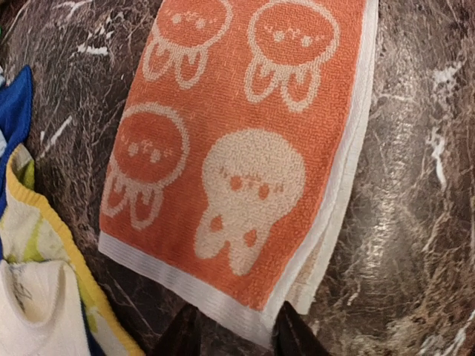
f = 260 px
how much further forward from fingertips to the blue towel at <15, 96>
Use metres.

approx. 0.126 m

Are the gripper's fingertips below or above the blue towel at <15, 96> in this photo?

below

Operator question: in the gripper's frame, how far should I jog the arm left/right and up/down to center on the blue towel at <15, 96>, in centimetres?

left: 20.8 cm, then up: 8.9 cm

